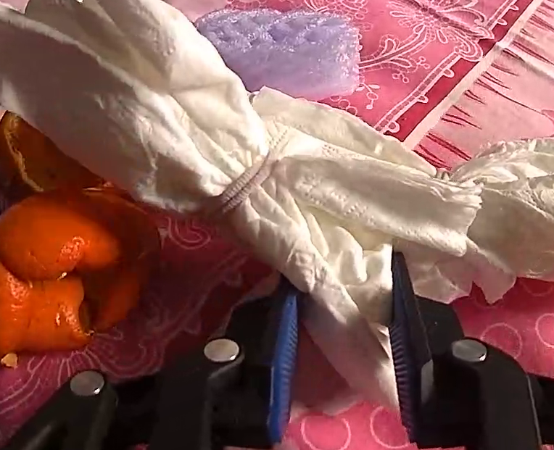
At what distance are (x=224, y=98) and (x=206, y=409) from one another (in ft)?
0.224

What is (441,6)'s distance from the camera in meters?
0.229

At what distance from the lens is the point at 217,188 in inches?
4.10

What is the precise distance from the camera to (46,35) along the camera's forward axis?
0.271ft

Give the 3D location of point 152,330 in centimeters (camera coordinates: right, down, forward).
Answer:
(-4.1, 3.5, 14.1)

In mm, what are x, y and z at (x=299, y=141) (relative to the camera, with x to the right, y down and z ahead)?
(6, -23, 120)

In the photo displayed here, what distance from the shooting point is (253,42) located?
170 millimetres

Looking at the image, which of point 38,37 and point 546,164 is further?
point 546,164

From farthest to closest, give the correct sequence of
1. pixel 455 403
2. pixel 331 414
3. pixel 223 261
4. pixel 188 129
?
1. pixel 223 261
2. pixel 331 414
3. pixel 188 129
4. pixel 455 403

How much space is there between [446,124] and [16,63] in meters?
0.167

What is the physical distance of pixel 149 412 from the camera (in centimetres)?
7.3

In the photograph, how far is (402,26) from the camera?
21.1 cm

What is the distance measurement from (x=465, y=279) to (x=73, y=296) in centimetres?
12.0

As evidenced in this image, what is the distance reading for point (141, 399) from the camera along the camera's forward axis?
0.248 feet

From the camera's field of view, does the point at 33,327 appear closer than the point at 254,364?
No

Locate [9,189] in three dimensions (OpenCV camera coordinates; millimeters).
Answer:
(-108, -9, 155)

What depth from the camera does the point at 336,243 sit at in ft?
0.353

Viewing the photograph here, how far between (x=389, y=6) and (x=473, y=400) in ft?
0.722

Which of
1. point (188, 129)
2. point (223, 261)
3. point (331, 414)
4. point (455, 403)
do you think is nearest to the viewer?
point (455, 403)

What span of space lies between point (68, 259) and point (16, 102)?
0.044m

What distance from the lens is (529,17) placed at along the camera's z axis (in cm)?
22.0

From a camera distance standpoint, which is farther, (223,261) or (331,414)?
(223,261)

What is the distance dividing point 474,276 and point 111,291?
11.2 cm
